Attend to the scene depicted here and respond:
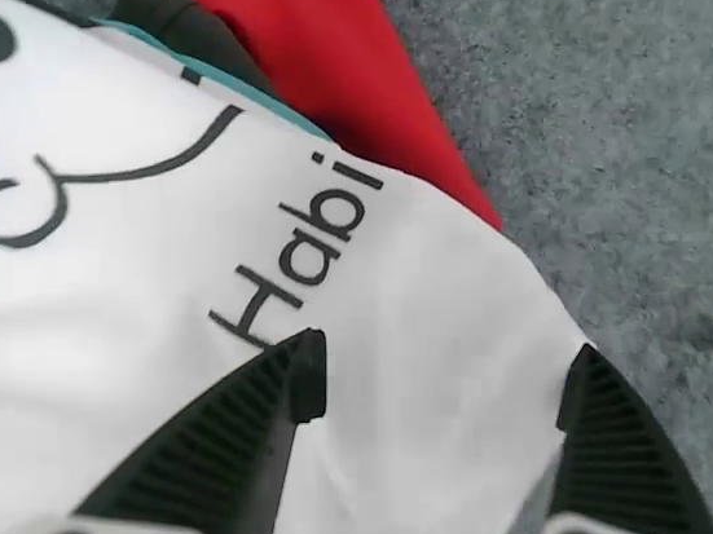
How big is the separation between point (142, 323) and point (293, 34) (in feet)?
0.371

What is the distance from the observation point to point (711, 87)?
0.728 ft

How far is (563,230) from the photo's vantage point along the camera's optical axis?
0.709 feet

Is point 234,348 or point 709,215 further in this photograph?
point 709,215

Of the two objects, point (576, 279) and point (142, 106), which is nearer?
point (142, 106)

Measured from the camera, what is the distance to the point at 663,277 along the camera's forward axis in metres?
0.212

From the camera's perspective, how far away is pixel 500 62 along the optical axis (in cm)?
22.4

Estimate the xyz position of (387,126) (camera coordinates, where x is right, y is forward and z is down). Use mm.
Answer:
(11, 197, -48)

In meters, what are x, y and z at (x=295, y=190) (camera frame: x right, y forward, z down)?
(-0.016, 0.151, -0.020)

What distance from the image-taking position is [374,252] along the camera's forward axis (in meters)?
0.149

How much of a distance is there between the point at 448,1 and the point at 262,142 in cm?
11.9

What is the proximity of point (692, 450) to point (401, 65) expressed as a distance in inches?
6.67

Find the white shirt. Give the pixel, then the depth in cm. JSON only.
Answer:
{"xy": [202, 304], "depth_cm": 14.7}

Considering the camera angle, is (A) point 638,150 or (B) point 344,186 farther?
(A) point 638,150

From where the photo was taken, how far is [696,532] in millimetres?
76

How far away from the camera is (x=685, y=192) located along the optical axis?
21.6 centimetres

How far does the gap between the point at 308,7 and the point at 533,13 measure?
9.1 centimetres

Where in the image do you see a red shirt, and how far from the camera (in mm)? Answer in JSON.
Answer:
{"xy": [331, 84], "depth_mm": 199}

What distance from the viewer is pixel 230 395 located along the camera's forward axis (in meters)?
0.104
